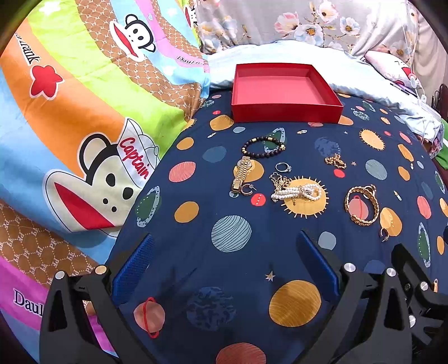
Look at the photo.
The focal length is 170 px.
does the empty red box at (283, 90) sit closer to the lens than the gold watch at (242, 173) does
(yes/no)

no

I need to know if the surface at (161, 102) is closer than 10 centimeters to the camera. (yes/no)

no

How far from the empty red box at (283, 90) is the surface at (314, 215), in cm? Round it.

about 37 centimeters

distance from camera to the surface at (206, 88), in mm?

about 487 millimeters

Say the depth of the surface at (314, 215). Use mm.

about 192 millimeters

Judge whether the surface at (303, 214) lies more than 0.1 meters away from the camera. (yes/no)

yes

